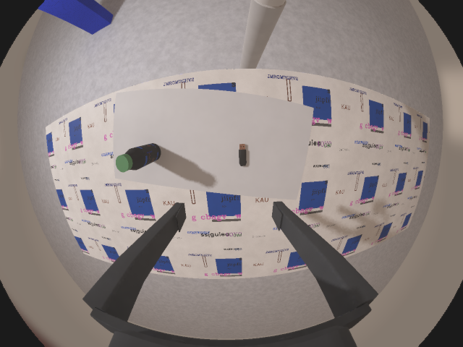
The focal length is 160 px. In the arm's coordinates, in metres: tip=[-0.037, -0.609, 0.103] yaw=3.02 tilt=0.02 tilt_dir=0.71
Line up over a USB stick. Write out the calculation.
USB stick: pixel (242, 155)
Spot straight below the gripper: (229, 165)
Gap right in the picture ≈ 0.028 m
Gap up in the picture ≈ 0.026 m
Picture right, in the arm's axes = (cos(yaw), sin(yaw)) = (cos(3.02), sin(3.02)) = (-0.993, 0.121)
Picture up, in the arm's axes = (-sin(yaw), cos(yaw)) = (-0.121, -0.993)
Move = gap right × picture right + gap up × picture up = 0.028 × (-0.993, 0.121) + 0.026 × (-0.121, -0.993) = (-0.031, -0.022) m
Goal = tip + move = (-0.037, -0.609) + (-0.031, -0.022) = (-0.068, -0.631) m
Length of the move = √((-0.031)² + (-0.022)²) = 0.038 m
Lined up to begin with (within 0.02 m)? 0.038 ≥ 0.02, so no
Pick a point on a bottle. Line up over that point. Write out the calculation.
Bottle: pixel (138, 157)
Spot straight below the gripper: (229, 165)
Gap right in the picture ≈ -0.164 m
Gap up in the picture ≈ 0.038 m
Picture right, in the arm's axes = (cos(yaw), sin(yaw)) = (cos(3.02), sin(3.02)) = (-0.993, 0.121)
Picture up, in the arm's axes = (-sin(yaw), cos(yaw)) = (-0.121, -0.993)
Move = gap right × picture right + gap up × picture up = -0.164 × (-0.993, 0.121) + 0.038 × (-0.121, -0.993) = (0.158, -0.058) m
Goal = tip + move = (-0.037, -0.609) + (0.158, -0.058) = (0.121, -0.667) m
Length of the move = √(0.158² + (-0.058)²) = 0.168 m
Lined up to begin with (within 0.02 m)? 0.168 ≥ 0.02, so no
